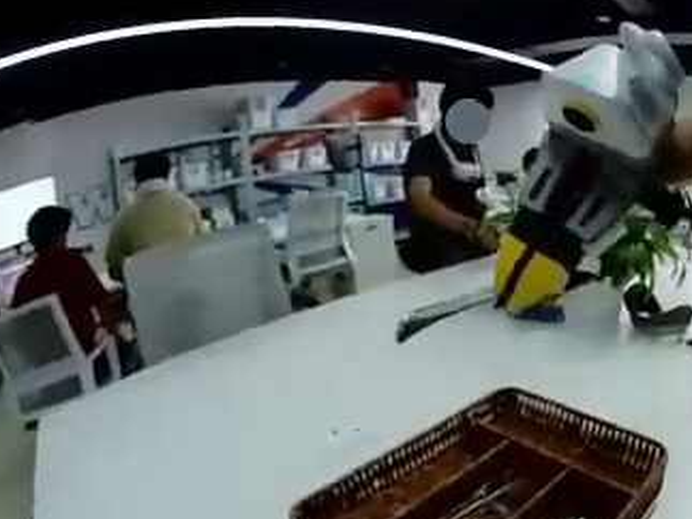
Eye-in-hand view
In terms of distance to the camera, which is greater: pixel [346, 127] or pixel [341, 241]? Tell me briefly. For pixel [346, 127] versus pixel [341, 241], the deeper object is pixel [346, 127].
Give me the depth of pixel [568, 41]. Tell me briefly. The range from the camera to pixel [568, 41] is 4.58 meters.
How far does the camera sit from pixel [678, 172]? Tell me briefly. From where the picture was taken, pixel [678, 172] is about 0.25 meters away.
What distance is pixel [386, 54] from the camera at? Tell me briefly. Relative to the camera, pixel [386, 54] sits at a depth of 5.78 meters.
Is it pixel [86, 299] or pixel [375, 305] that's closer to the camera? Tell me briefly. Between pixel [86, 299] and pixel [375, 305], the one closer to the camera is pixel [375, 305].
